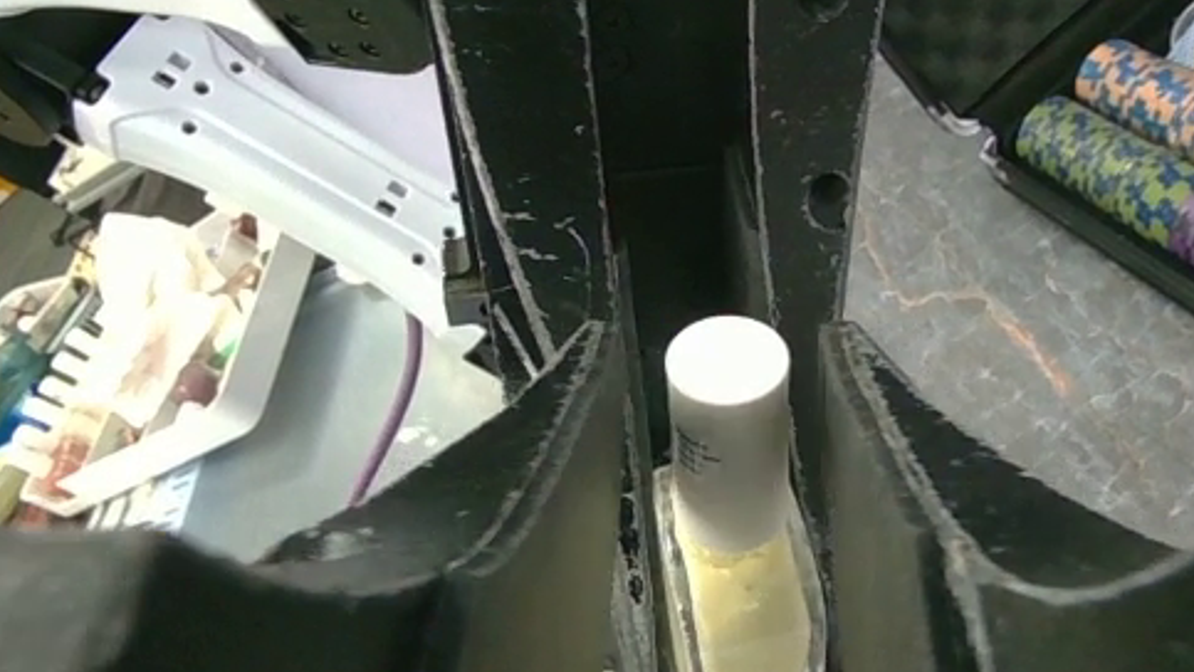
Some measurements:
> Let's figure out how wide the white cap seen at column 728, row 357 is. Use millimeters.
15 millimeters
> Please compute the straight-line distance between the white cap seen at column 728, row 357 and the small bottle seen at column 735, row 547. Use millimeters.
28 millimeters
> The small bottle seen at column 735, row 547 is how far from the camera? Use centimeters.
14.4 centimeters
